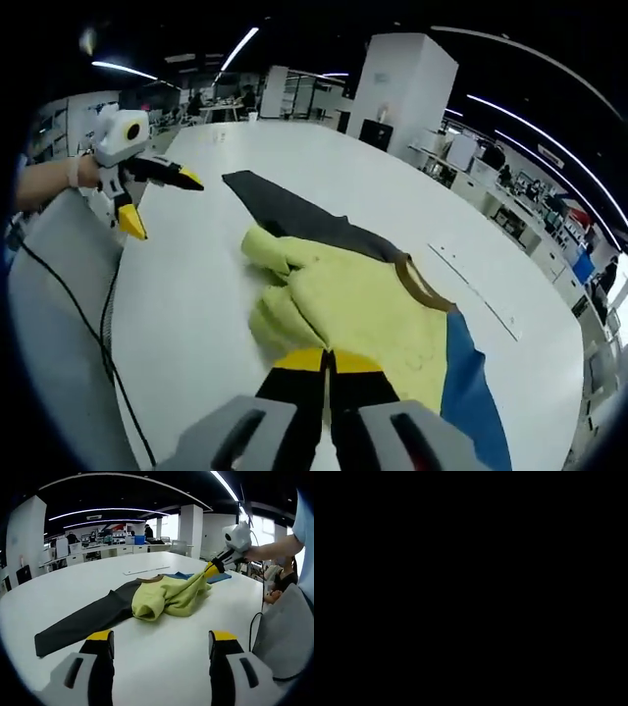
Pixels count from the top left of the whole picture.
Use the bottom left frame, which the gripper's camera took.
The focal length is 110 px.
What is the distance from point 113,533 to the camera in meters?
5.104

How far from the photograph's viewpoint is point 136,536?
2510mm

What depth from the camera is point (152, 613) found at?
24.4 cm

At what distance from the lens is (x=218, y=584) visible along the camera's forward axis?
452 mm

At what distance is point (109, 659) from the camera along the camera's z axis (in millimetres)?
71

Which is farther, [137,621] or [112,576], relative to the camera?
[112,576]

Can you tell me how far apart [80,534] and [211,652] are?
725.7 centimetres

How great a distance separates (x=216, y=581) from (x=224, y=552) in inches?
9.48

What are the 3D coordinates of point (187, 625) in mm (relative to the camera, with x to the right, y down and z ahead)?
(70, 86, 234)

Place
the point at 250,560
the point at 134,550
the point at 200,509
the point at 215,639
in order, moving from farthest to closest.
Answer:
the point at 200,509 → the point at 134,550 → the point at 250,560 → the point at 215,639

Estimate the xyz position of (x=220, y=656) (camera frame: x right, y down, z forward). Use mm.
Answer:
(48, 53, 60)

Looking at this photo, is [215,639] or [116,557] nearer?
[215,639]

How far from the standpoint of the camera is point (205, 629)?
218mm

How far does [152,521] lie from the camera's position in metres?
5.981

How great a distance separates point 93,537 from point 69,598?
6156 mm

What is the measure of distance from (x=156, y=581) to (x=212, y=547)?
508.4cm

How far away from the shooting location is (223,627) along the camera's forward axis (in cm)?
21.6
